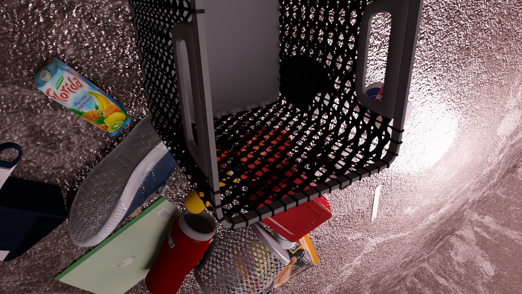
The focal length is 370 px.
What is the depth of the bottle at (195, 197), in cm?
71.4
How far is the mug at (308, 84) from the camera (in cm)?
65.7
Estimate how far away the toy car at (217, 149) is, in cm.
67.4
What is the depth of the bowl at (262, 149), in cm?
74.6
